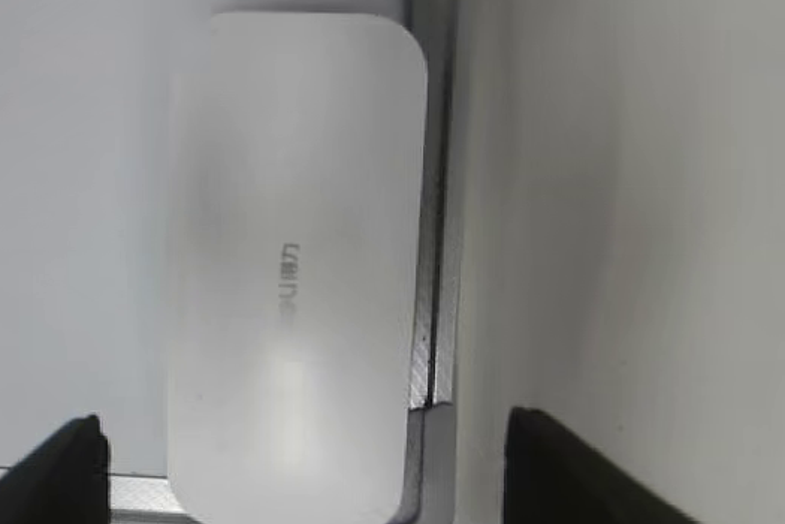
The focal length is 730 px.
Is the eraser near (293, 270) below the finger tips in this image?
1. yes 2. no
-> 2.
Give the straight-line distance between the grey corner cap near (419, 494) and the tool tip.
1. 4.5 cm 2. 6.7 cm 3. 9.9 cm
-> 3.
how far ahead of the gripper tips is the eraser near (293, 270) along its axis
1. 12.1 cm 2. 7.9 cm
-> 2.
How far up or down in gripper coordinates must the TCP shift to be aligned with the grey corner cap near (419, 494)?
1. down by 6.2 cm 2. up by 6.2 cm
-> 1.
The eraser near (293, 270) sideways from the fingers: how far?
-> Left by 0.1 cm
